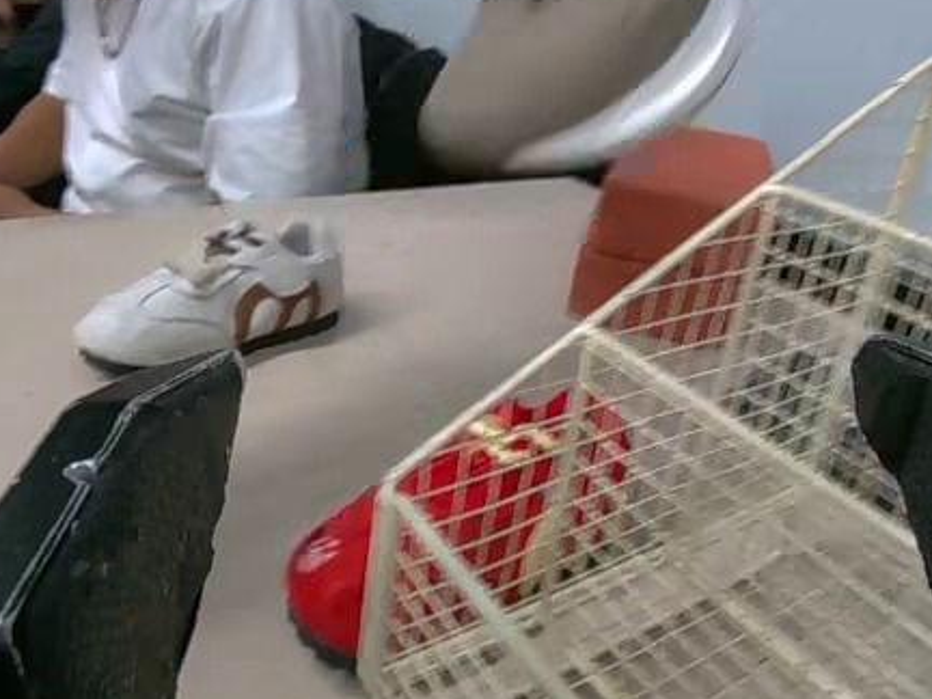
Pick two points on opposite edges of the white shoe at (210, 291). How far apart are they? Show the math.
Actual size ≈ 13.3 cm
Edges: (93, 309), (341, 273)
Apparent size = √((341 - 93)² + (309 - 273)²) = 251 px
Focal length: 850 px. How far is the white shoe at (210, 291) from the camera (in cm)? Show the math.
Depth = focal length · actual size / apparent size = 850 · 13.3 / 251 = 45.0 cm
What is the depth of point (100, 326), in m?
0.433
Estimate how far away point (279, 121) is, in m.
0.789
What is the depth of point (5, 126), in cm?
111.7
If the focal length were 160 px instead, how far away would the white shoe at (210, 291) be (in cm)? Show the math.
Depth = focal length · actual size / apparent size = 160 · 13.3 / 251 = 8.5 cm
